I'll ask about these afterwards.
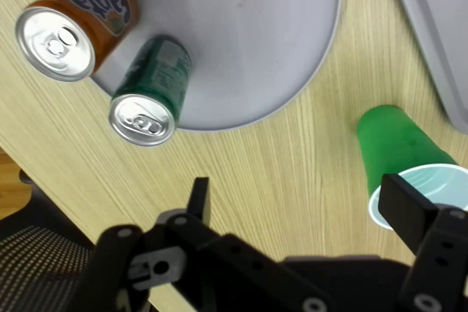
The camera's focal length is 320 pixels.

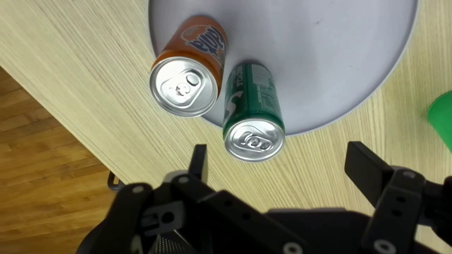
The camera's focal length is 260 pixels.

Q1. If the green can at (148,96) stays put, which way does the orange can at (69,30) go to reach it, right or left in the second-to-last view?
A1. right

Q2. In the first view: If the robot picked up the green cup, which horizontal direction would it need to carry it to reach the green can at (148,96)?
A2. left

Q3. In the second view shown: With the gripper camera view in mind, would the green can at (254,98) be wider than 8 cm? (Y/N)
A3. N

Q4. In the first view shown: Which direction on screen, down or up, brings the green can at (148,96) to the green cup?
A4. down

